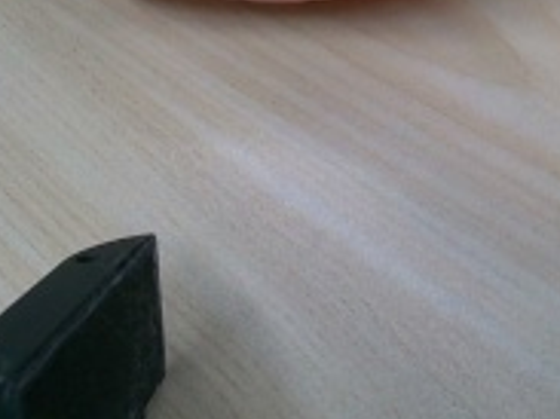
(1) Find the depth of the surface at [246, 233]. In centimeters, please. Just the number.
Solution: 11.6
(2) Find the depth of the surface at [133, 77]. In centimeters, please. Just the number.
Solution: 13.6
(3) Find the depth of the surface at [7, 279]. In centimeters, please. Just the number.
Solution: 11.7
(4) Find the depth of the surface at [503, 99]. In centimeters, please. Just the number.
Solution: 12.4
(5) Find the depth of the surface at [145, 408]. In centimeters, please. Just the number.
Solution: 9.7
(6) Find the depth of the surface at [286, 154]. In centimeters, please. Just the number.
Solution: 12.3
